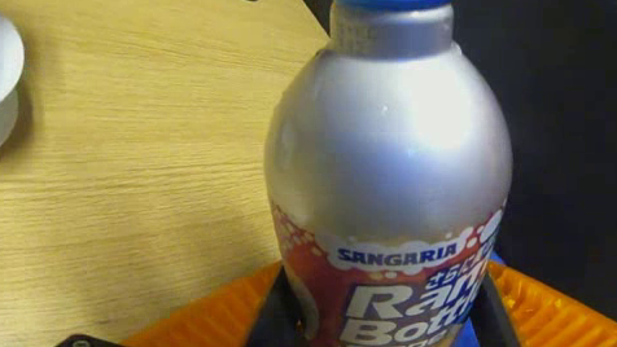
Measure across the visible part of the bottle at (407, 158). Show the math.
Actual size ~ 5.6 cm
Edge pixels: (265, 158), (511, 158)
Apparent size = 511 - 265 = 246 px
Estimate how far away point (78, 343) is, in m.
0.07
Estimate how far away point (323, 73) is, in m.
0.09
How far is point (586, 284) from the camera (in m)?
0.39
